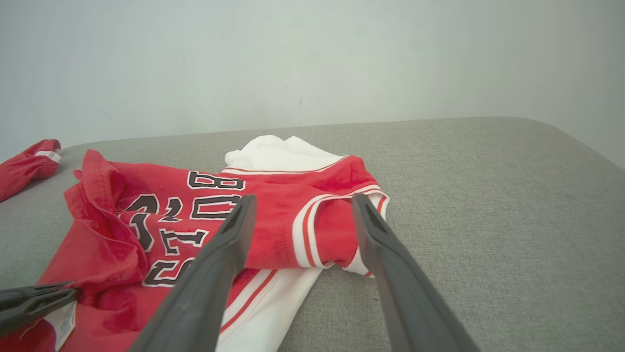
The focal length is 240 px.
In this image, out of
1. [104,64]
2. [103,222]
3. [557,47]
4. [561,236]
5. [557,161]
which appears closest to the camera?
[561,236]

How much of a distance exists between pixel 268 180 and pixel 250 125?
1.334ft

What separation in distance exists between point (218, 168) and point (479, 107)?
0.56 meters

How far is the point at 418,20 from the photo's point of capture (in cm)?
45.2

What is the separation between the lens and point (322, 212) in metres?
0.19

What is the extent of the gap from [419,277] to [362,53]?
1.714 feet

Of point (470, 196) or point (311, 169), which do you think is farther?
point (311, 169)

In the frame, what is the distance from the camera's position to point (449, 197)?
232mm

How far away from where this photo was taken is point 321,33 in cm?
48.7

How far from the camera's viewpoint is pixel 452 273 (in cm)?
17.3

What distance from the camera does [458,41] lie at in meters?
0.46

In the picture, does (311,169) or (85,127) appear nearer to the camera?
(311,169)

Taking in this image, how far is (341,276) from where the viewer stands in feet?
0.59

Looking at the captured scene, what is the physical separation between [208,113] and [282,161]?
1.388 ft

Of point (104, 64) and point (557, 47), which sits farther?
point (104, 64)

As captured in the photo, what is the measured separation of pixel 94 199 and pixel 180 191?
0.07 meters

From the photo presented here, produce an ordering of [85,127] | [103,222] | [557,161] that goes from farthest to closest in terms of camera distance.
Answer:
1. [85,127]
2. [557,161]
3. [103,222]

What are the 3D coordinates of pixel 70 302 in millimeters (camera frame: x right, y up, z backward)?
(-178, -94, -165)

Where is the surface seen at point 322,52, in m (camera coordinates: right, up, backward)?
(0.023, 0.261, -0.508)

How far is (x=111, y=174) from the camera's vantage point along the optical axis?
0.25 m

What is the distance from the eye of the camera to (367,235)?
0.280ft

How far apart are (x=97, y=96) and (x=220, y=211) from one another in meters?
0.69

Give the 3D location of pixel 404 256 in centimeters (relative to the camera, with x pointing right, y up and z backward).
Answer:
(2.9, -2.6, -7.5)
